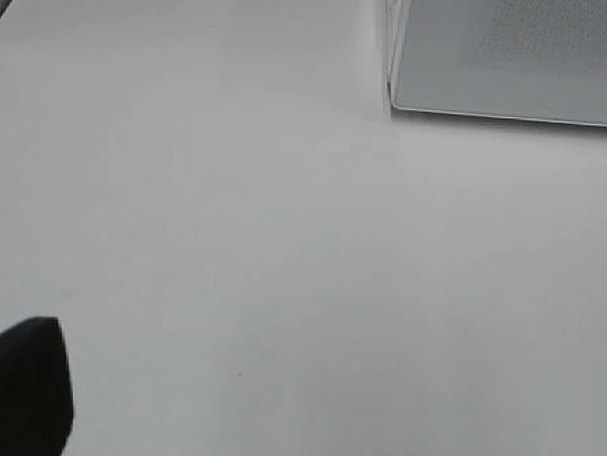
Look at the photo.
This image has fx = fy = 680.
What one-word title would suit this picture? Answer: Emptiness
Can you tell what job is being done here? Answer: No clear task is visible, as nothing is being held or moved.
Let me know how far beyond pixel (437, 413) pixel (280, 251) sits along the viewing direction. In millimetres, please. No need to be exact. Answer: Around 67 mm
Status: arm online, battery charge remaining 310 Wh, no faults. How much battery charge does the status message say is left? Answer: 310 Wh
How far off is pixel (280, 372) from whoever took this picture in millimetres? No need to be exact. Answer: Around 391 mm
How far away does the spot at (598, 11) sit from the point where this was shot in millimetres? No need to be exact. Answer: Around 416 mm
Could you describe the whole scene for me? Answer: Most of the view is a plain, pale grey-white surface with hardly any marks on it. A flat grey panel with a thin light border and a finely dotted area sits in the top right corner. A dark, rounded shape, probably part of the gripper, pokes in at the lower left.
